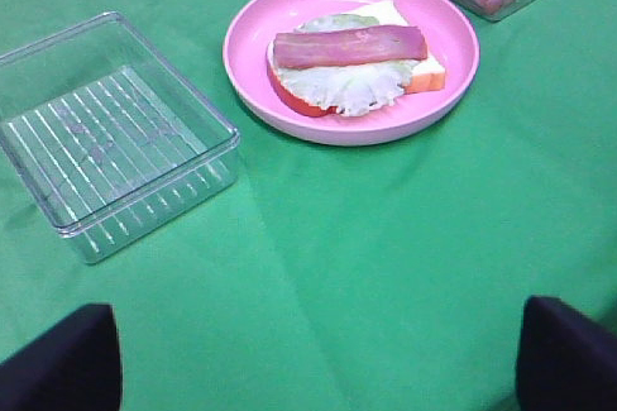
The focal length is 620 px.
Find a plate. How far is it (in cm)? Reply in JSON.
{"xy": [288, 4], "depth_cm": 57.5}
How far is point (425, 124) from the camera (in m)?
0.48
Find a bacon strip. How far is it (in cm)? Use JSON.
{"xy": [387, 42], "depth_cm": 51.4}
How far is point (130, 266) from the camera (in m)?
0.42
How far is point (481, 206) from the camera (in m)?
0.45
